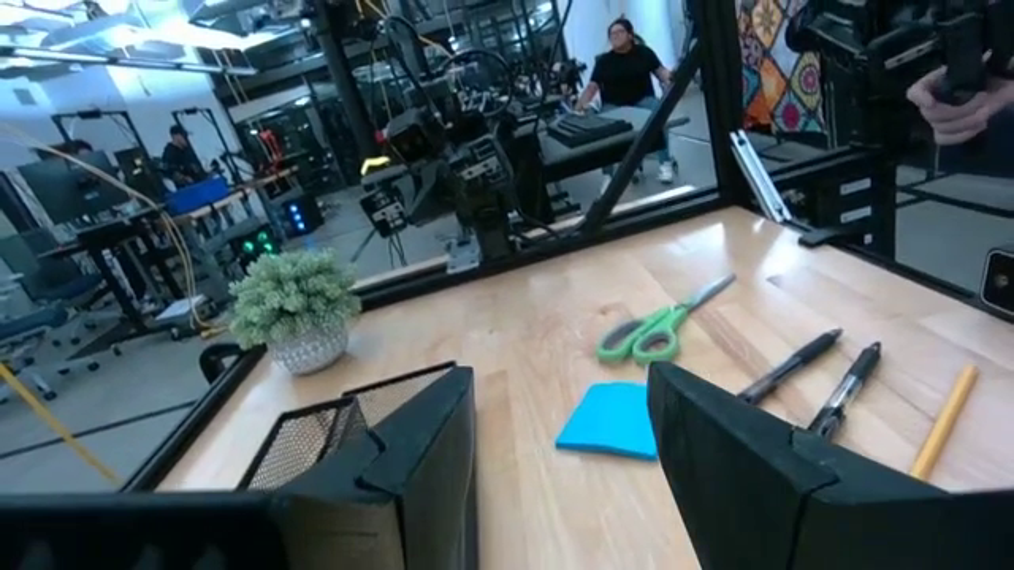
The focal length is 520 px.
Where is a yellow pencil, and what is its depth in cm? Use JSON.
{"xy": [935, 442], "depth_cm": 28.8}
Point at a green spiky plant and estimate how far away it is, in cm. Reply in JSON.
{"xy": [293, 295], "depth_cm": 57.8}
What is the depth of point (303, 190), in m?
5.233
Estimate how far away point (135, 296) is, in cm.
444.1
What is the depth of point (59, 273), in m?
4.289
